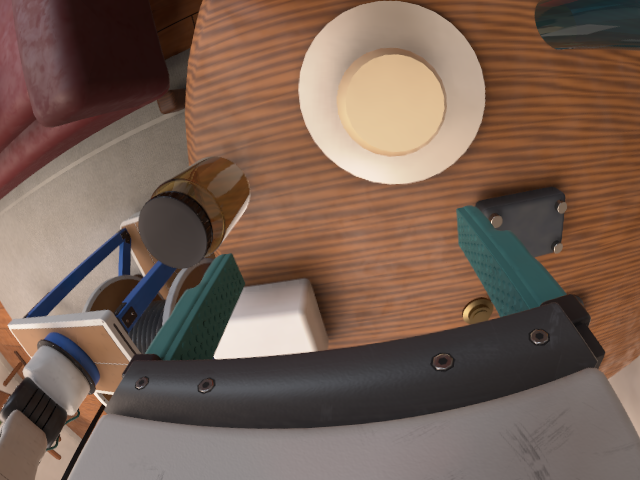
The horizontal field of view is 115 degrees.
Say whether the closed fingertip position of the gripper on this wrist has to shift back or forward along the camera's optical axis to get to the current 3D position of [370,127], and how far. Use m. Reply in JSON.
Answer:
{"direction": "forward", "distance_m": 0.076}

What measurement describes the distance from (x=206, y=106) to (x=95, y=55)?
0.412m

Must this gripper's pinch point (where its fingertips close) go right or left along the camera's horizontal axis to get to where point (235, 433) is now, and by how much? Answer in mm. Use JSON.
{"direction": "left", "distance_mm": 27}

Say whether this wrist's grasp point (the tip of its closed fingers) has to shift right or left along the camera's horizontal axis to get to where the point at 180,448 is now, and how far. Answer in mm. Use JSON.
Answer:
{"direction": "left", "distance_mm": 38}

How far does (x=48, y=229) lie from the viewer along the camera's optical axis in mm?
1393

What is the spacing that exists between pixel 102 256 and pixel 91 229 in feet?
1.682

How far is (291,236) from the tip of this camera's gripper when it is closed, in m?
0.262

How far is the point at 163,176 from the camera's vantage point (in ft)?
3.973

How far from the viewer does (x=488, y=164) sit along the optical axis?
0.345 metres

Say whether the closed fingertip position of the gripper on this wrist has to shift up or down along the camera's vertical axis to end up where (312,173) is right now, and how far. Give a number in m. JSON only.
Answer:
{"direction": "up", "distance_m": 0.082}

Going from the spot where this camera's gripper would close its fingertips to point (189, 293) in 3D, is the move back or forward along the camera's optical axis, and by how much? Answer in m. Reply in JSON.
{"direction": "back", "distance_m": 0.023}

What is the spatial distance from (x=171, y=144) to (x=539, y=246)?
1252 mm

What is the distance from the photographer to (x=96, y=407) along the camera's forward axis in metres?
1.433

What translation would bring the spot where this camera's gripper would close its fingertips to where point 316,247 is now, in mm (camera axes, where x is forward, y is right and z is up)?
(263, -16, -5)

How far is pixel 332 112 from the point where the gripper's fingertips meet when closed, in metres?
0.221

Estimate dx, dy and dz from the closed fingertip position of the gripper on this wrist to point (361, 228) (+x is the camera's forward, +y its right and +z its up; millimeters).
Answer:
(245, 40, 19)

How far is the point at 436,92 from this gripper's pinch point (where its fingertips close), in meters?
0.150

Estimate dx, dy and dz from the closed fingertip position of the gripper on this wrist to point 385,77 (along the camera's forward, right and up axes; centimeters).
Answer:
(5.7, 3.6, 12.3)

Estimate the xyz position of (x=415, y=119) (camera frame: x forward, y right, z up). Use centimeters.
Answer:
(22.2, 7.2, 9.1)

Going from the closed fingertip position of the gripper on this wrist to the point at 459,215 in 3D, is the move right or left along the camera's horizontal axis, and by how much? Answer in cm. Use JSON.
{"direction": "right", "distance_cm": 5.1}
